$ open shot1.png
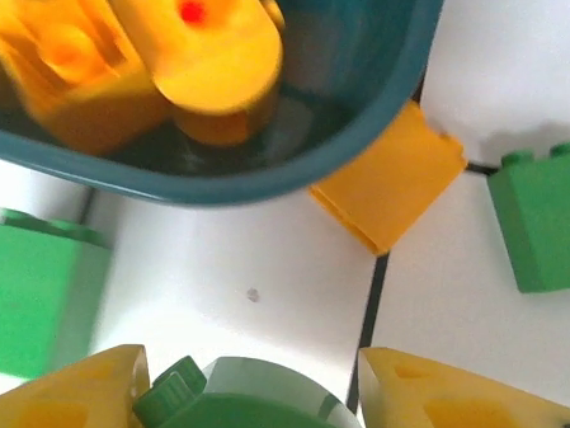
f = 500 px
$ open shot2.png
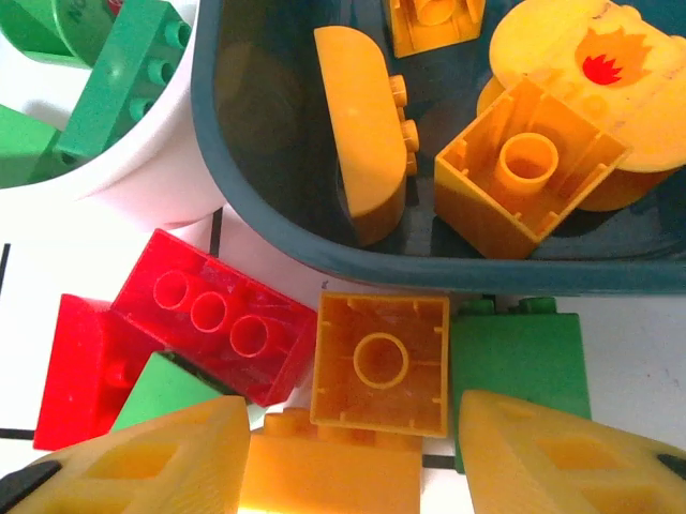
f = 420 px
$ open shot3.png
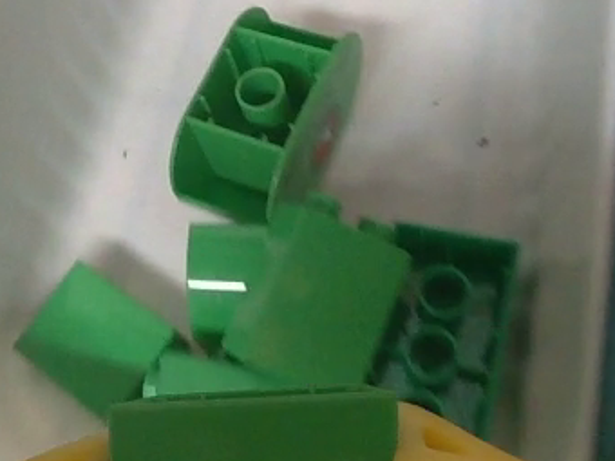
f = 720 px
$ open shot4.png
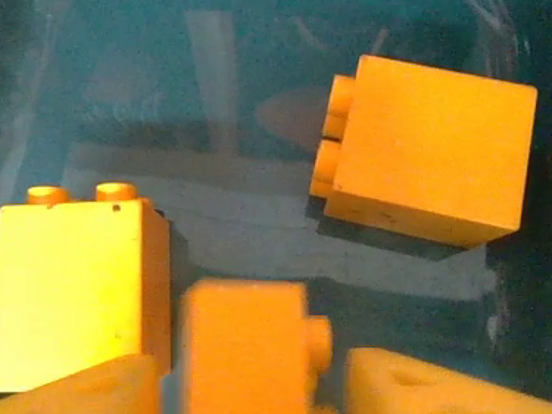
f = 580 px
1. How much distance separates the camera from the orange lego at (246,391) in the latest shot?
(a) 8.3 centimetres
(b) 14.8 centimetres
a
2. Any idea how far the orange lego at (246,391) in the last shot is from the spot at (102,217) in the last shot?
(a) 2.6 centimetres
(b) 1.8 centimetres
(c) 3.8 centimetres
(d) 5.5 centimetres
d
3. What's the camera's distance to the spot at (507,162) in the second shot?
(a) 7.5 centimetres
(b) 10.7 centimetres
b
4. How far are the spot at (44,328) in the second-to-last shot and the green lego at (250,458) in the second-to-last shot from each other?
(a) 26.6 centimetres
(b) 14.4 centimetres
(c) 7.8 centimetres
b
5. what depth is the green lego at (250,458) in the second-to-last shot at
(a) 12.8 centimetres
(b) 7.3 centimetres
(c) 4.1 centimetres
b
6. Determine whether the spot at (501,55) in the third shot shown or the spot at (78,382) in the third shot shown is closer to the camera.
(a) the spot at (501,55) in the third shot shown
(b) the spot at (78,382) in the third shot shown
b
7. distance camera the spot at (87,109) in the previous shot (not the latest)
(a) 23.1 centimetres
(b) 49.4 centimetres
a
